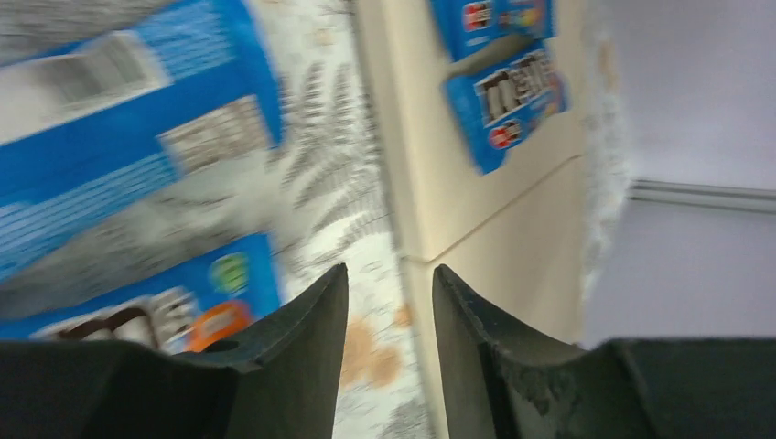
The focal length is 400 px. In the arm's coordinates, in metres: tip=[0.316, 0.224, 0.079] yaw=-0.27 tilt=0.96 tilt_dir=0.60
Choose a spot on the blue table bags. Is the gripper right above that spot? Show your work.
Blue table bags: at (119, 146)
Spot straight below the gripper: (288, 238)
Offset right in the picture ≈ -0.073 m
Offset up in the picture ≈ 0.047 m
Picture right, in the arm's axes = (cos(yaw), sin(yaw)) = (cos(-0.27), sin(-0.27)) = (0.964, -0.267)
Picture up, in the arm's axes = (-sin(yaw), cos(yaw)) = (0.267, 0.964)
Move = offset right * picture right + offset up * picture up = -0.073 * (0.964, -0.267) + 0.047 * (0.267, 0.964) = (-0.058, 0.065) m
Target = tip + move = (0.316, 0.224) + (-0.058, 0.065) = (0.258, 0.289) m
Distance to move = sqrt((-0.058)^2 + 0.065^2) = 0.087 m
Lined up (within 0.02 m)? 0.087 >= 0.02, so no
